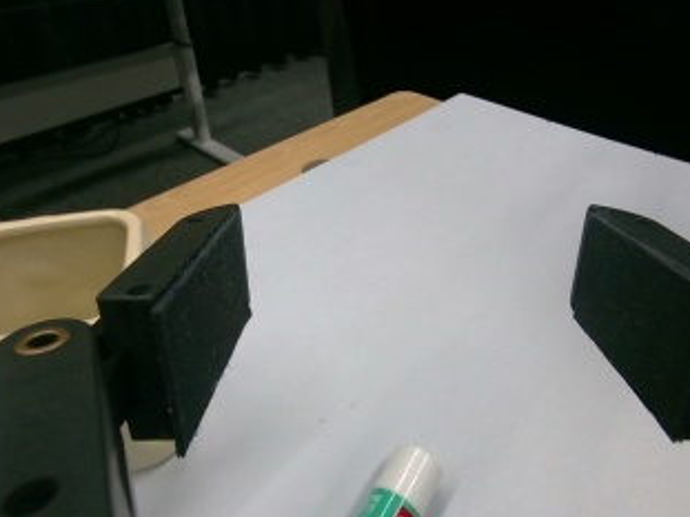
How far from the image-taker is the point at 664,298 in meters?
0.080

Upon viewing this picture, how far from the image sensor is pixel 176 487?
24.8cm

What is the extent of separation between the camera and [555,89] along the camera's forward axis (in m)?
0.925

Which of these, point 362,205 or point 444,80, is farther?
point 444,80

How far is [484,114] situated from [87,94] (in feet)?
4.774

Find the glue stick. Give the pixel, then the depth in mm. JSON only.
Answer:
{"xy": [396, 489], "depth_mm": 216}

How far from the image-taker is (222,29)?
88.05 inches

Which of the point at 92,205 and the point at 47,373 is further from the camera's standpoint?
the point at 92,205

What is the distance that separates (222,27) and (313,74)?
1.631ft

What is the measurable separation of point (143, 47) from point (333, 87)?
0.896m

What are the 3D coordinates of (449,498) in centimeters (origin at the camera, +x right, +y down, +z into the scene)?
(5.2, 11.9, 23.6)

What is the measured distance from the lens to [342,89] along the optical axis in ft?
4.954

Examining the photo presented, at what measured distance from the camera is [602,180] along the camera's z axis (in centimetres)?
46.0

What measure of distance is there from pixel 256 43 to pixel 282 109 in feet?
1.590

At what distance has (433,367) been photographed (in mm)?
298

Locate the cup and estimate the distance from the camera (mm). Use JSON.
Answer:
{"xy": [7, 291], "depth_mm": 247}

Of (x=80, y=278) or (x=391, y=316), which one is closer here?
(x=80, y=278)

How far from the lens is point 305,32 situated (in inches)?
100.70

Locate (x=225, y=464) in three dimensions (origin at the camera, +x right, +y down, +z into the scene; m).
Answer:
(-0.062, 0.108, 0.256)
